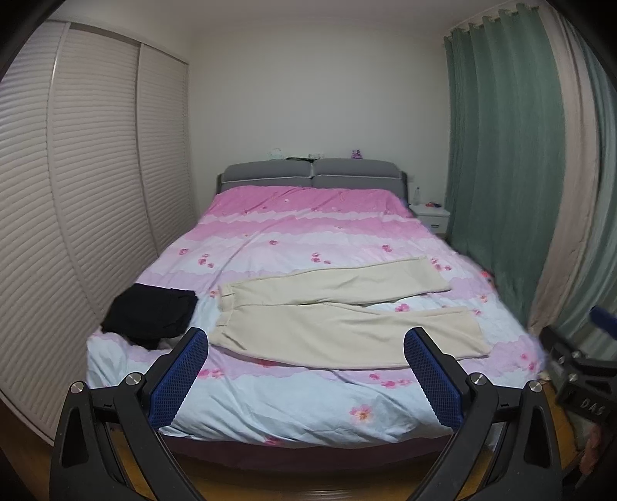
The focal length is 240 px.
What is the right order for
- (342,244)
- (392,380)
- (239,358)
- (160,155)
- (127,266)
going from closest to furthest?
(392,380) < (239,358) < (342,244) < (127,266) < (160,155)

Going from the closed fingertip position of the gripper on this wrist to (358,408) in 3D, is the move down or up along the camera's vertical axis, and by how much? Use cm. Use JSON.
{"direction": "down", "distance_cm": 32.0}

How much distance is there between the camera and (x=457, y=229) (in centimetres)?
201.1

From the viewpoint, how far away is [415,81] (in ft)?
5.905

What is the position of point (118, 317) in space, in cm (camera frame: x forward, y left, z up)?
(64.0, 67.3, -20.4)

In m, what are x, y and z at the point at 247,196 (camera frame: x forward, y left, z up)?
(1.830, 0.469, 0.524)

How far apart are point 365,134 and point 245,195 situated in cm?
142.5

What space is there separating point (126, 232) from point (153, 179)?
1.933ft

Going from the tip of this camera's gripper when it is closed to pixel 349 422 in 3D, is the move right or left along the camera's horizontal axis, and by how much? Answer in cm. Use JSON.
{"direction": "right", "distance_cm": 10.4}

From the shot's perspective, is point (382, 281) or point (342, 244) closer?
point (382, 281)

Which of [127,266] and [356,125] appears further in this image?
[356,125]

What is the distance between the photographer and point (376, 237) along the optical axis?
4.192 feet

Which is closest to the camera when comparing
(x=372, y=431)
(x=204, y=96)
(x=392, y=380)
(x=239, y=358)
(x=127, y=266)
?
(x=372, y=431)

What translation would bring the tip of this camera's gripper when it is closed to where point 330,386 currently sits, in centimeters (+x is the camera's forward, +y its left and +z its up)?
(41.9, -6.3, -28.8)

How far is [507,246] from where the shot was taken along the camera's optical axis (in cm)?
137.9

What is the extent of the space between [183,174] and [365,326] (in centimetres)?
244.9

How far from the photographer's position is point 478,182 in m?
1.622

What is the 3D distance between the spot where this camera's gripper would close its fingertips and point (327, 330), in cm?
61.4

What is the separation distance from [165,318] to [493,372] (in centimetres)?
108.2

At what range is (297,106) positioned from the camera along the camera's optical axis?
6.841ft

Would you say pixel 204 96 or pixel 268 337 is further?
pixel 204 96

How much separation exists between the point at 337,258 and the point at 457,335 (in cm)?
62.6

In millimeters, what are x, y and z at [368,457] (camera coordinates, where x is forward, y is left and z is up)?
(488, -180, -564)

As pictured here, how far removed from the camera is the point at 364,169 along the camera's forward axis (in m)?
2.152

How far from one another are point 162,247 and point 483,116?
3167mm

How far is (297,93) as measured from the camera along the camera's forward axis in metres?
2.014

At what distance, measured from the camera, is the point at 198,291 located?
35.83 inches
